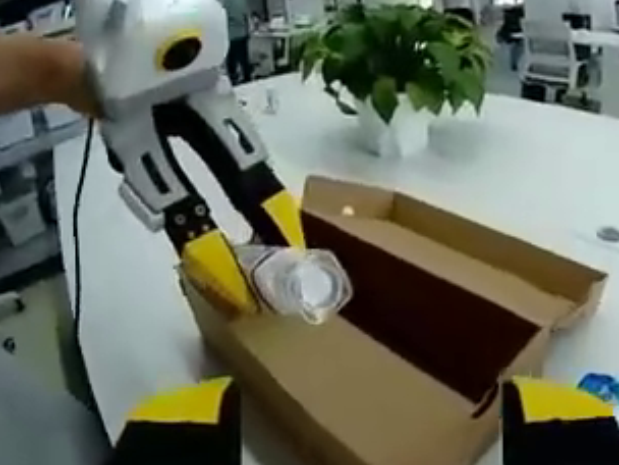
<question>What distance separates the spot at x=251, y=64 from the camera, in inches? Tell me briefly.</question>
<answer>The camera is separated from the spot at x=251, y=64 by 229in.</answer>
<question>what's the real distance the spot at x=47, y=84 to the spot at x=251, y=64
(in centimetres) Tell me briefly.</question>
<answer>The spot at x=47, y=84 and the spot at x=251, y=64 sit about 607cm from each other.</answer>
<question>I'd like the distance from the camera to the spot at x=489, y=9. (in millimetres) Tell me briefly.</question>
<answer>The spot at x=489, y=9 has a depth from the camera of 4969mm.</answer>
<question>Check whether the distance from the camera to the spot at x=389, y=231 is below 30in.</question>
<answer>Yes.</answer>
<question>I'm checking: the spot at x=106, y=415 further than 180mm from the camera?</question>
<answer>Yes.</answer>
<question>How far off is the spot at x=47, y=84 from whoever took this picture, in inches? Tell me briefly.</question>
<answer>The camera sees the spot at x=47, y=84 at a depth of 10in.</answer>
